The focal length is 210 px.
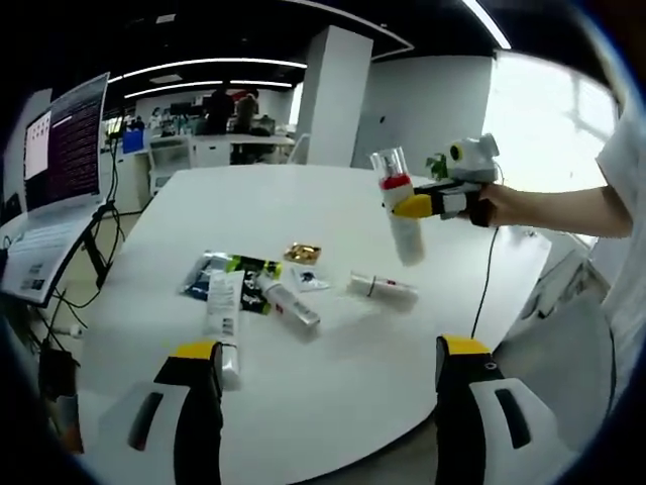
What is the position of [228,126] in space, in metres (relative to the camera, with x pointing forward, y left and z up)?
(3.142, 1.772, 2.073)

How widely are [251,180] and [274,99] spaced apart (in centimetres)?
514.3

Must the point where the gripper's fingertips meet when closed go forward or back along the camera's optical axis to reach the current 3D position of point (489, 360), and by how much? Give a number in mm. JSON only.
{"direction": "back", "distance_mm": 56}

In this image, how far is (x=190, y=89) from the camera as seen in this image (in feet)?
10.48

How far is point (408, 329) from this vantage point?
11.54 inches

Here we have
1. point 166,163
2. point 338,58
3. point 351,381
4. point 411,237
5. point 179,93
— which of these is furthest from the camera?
point 179,93

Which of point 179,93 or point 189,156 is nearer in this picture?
point 189,156

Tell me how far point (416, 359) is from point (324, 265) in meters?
0.23

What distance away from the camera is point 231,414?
15.2 centimetres

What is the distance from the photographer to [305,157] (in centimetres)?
283.2

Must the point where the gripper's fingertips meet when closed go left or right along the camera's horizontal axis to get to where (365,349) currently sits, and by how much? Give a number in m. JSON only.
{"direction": "right", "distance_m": 0.054}

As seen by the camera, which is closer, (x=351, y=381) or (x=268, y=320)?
(x=351, y=381)

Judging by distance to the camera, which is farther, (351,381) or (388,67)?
(388,67)

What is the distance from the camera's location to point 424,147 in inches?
100.53

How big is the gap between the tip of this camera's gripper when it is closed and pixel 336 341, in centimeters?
16.3

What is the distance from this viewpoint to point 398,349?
10.27 inches

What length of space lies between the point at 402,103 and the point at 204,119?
3.28m

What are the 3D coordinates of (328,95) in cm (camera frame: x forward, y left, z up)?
(240.9, -1.7, 198.9)

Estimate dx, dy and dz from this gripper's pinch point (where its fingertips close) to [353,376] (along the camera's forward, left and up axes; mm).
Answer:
(97, -35, -112)

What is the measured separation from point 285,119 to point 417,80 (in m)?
3.70

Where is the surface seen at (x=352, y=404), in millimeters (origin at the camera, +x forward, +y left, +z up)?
(188, -29, -182)

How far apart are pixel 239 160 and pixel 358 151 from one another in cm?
218.6

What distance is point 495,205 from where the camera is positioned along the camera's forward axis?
238 millimetres

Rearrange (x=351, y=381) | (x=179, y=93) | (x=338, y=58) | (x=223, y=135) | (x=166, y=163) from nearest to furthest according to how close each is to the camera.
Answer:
(x=351, y=381)
(x=166, y=163)
(x=338, y=58)
(x=223, y=135)
(x=179, y=93)

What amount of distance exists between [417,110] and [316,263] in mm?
3141

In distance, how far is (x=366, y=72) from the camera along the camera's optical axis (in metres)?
2.36

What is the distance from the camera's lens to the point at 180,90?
10.083 ft
